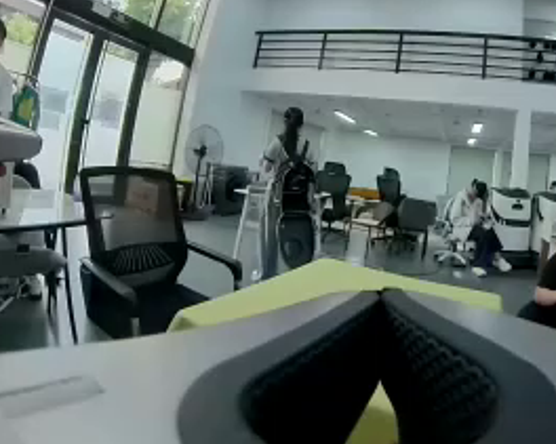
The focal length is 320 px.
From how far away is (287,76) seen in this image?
5.664 meters

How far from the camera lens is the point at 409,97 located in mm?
4495

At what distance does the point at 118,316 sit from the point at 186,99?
5.033 metres

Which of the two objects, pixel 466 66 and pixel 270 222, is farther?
pixel 466 66

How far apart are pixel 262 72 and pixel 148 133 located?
2.426 m

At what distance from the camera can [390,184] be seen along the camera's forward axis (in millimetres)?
4151

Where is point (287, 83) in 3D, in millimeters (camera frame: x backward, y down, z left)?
(-5676, -2560, -82)

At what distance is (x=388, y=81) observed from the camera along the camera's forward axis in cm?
464.1

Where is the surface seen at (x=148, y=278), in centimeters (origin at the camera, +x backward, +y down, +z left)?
(-153.0, 26.6, 58.7)

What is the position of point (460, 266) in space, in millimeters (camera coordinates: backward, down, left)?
(-3621, 655, -2202)

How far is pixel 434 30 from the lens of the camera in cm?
427.3

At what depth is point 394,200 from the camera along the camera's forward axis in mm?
4149

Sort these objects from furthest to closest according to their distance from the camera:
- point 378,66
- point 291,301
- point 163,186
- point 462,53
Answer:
point 378,66 → point 462,53 → point 163,186 → point 291,301

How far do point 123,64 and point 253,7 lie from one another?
2921mm

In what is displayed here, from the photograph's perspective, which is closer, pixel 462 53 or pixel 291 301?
pixel 291 301

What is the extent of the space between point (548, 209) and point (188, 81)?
6071 millimetres

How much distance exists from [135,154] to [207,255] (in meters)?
4.277

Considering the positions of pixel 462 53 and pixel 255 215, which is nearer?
pixel 255 215

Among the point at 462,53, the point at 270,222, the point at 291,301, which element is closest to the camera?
the point at 291,301

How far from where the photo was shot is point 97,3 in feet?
12.223

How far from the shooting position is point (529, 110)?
350.8 centimetres

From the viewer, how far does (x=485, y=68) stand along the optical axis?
12.841 ft

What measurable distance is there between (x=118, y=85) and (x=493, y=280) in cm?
574.9
